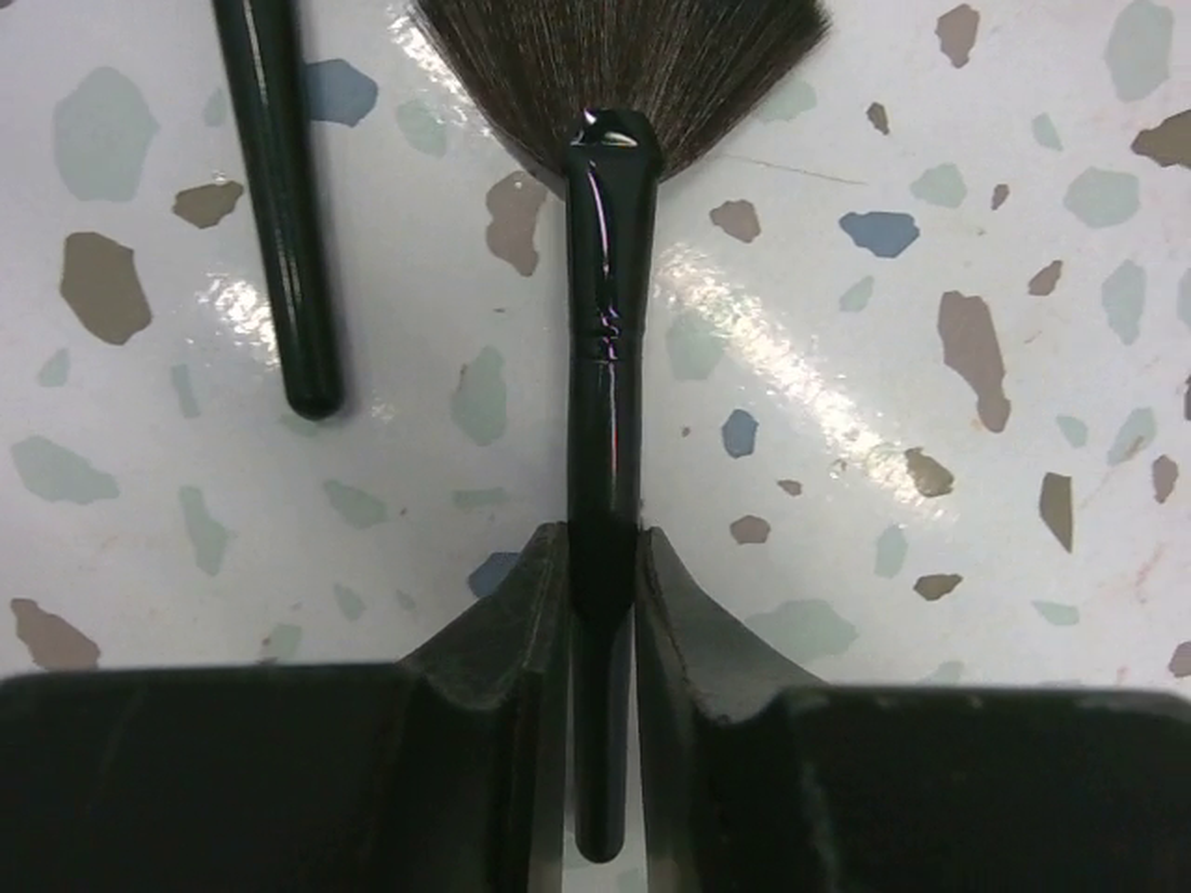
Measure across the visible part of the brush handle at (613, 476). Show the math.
Real size ~ 14.9 cm
Edge pixels: (613, 110), (613, 856)
Apparent size = 856 - 110 = 746 px
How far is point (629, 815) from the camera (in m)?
0.164
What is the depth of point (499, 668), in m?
0.080
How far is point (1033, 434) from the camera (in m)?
0.155
